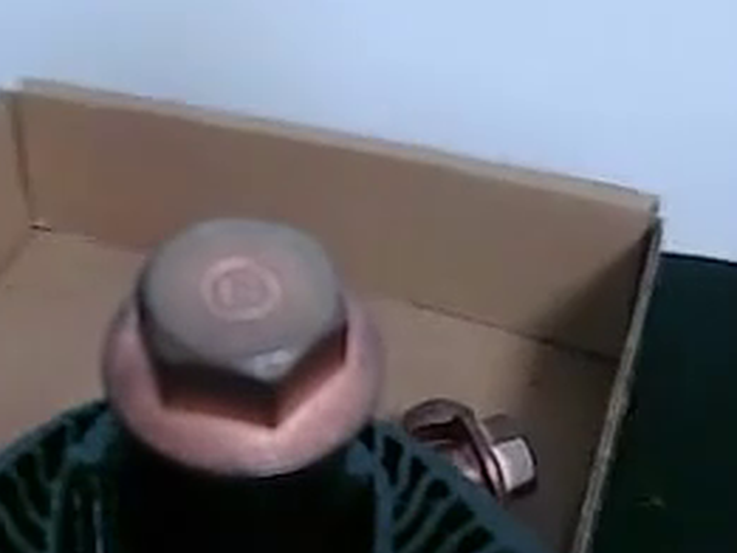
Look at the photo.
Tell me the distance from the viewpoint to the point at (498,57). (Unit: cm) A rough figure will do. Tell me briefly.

Measured from the camera, the point at (498,57) is 31 cm away.

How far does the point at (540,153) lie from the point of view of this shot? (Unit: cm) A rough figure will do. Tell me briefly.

In this image, the depth of the point at (540,153) is roughly 32 cm.

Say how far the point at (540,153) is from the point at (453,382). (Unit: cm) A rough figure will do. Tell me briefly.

A string stretched from the point at (540,153) to the point at (453,382) would measure 7 cm.

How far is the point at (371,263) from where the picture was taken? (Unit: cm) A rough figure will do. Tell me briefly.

The distance between the lens and the point at (371,263) is 31 cm.

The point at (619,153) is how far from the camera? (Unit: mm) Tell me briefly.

Along the camera's viewing axis, the point at (619,153) is 320 mm out.

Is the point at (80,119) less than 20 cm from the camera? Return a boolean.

false

